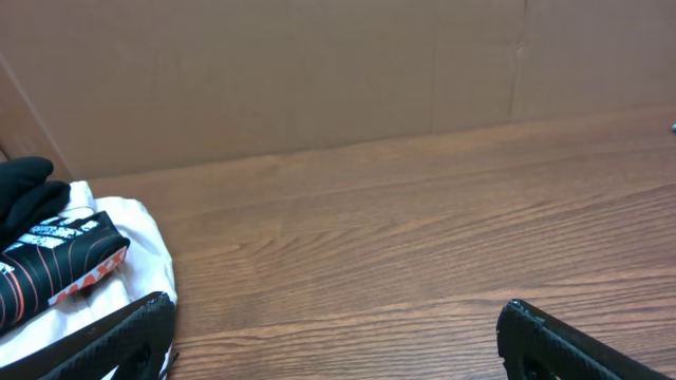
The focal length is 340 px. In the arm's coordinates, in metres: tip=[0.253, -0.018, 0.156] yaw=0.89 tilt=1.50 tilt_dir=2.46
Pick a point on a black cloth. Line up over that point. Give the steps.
Black cloth: at (34, 198)
Spot straight below the gripper: below the image
Gap right in the image ≈ -0.273 m
Gap up in the image ≈ 0.189 m
Image right, in the arm's axes = (cos(yaw), sin(yaw)) = (cos(0.89), sin(0.89)) = (0.629, 0.777)
Image up, in the arm's axes = (-sin(yaw), cos(yaw)) = (-0.777, 0.629)
Move = gap right · image right + gap up · image up = -0.273 · (0.629, 0.777) + 0.189 · (-0.777, 0.629) = (-0.319, -0.093) m
New position = tip + move = (0.253, -0.018) + (-0.319, -0.093) = (-0.066, -0.111) m
Length of the move = √((-0.319)² + (-0.093)²) = 0.332 m
Lined up before moving (within 0.02 m)? 0.332 ≥ 0.02, so no
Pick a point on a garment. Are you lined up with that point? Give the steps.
Garment: at (142, 276)
Spot straight below the gripper: below the image
Gap right in the image ≈ -0.203 m
Gap up in the image ≈ 0.177 m
Image right, in the arm's axes = (cos(yaw), sin(yaw)) = (cos(0.89), sin(0.89)) = (0.629, 0.777)
Image up, in the arm's axes = (-sin(yaw), cos(yaw)) = (-0.777, 0.629)
Move = gap right · image right + gap up · image up = -0.203 · (0.629, 0.777) + 0.177 · (-0.777, 0.629) = (-0.265, -0.046) m
New position = tip + move = (0.253, -0.018) + (-0.265, -0.046) = (-0.012, -0.064) m
Length of the move = √((-0.265)² + (-0.046)²) = 0.269 m
Lined up (within 0.02 m)? 0.269 ≥ 0.02, so no
